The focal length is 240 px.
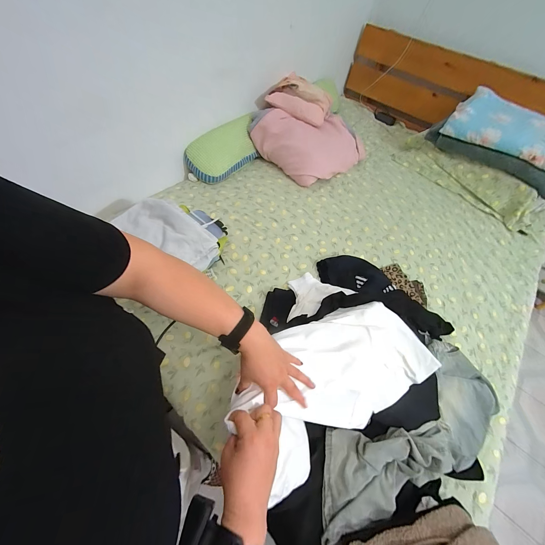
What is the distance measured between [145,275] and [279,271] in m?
0.62

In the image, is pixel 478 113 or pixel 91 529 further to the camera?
pixel 478 113

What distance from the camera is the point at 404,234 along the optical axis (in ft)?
3.41

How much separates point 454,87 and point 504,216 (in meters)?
0.80

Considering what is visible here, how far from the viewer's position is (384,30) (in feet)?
4.13

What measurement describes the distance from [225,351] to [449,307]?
82.1 cm

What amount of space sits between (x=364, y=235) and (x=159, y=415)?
3.092 feet

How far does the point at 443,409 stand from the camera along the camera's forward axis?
2.049 feet

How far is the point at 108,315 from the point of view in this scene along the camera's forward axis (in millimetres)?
435

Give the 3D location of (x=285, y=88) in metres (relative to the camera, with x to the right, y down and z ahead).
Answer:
(0.060, -0.874, 1.120)

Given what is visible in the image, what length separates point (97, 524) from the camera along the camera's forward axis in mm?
318

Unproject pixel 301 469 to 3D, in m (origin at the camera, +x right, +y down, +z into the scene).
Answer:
(0.063, 0.432, 0.519)

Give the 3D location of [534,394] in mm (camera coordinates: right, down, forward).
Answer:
(1390, 647, 1253)

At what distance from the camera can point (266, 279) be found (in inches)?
33.77

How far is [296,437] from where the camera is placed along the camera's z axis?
0.53 meters

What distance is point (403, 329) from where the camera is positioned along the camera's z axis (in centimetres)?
64.0

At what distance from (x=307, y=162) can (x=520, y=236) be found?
103.1 cm

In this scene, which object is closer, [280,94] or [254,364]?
[254,364]

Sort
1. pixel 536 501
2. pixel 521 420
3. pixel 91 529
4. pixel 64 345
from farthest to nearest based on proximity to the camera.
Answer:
pixel 521 420 → pixel 536 501 → pixel 64 345 → pixel 91 529

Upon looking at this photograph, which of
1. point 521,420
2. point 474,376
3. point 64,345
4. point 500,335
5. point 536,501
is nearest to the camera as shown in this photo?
point 64,345

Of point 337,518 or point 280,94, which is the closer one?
point 337,518

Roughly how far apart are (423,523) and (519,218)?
1292 millimetres

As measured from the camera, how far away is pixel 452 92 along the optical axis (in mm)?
1349
